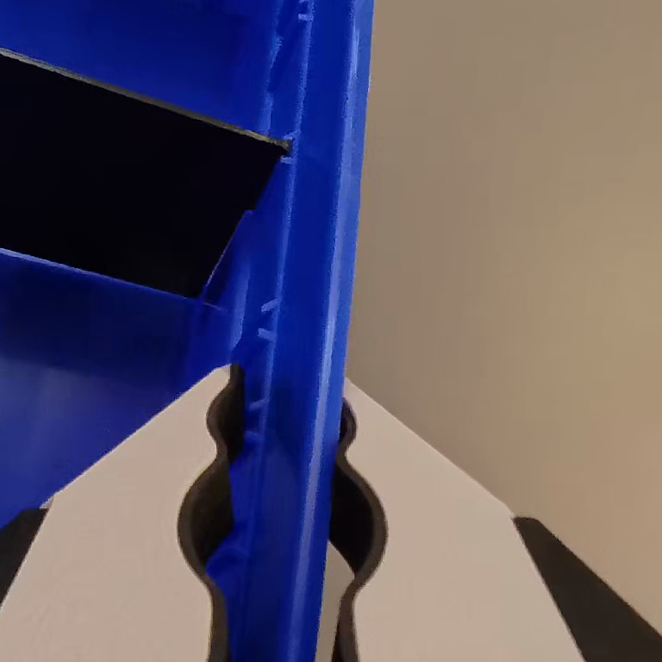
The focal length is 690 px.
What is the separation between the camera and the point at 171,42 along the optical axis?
0.897 feet

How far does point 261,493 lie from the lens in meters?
0.122

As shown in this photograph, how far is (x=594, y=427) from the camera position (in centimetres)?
26.8

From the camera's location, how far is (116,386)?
204mm

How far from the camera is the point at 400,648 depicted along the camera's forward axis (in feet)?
0.233

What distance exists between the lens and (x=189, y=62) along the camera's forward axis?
0.894ft

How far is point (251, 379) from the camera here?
14.6 centimetres
